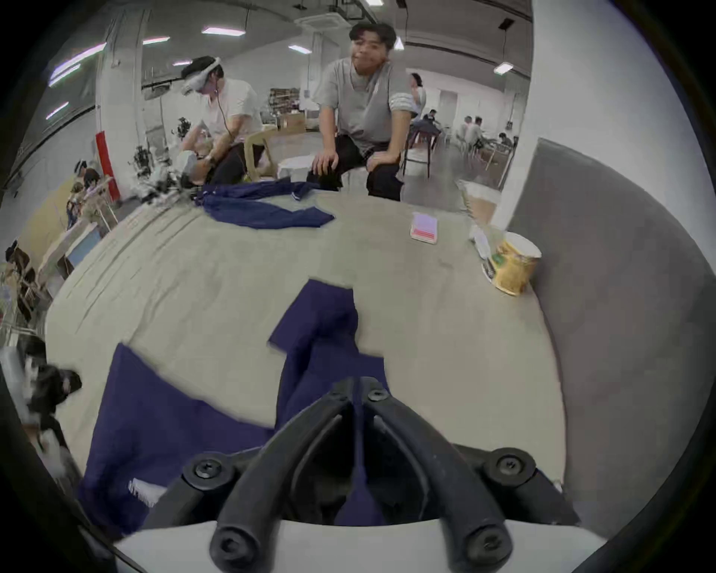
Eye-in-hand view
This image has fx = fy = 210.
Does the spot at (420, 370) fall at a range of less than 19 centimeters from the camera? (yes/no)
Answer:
no
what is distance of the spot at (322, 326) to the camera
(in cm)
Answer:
31.6 centimeters
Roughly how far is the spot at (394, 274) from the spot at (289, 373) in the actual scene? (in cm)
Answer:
28.3 centimeters
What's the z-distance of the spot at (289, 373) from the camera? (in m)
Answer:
0.267 meters
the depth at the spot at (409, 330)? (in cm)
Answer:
34.6 centimeters
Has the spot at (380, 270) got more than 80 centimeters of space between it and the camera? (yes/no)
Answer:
no
